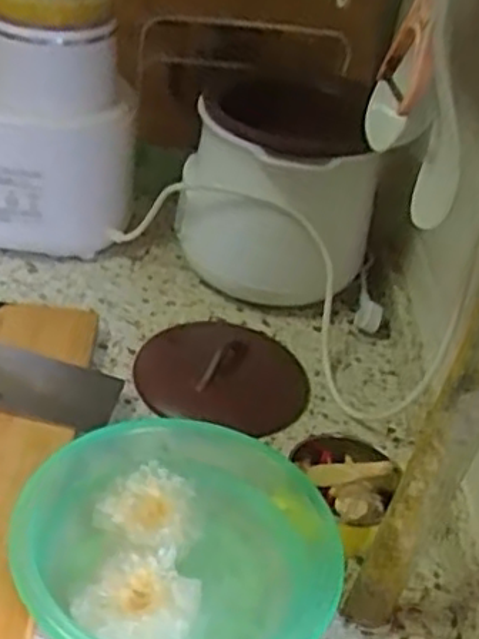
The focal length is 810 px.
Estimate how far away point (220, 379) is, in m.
0.782
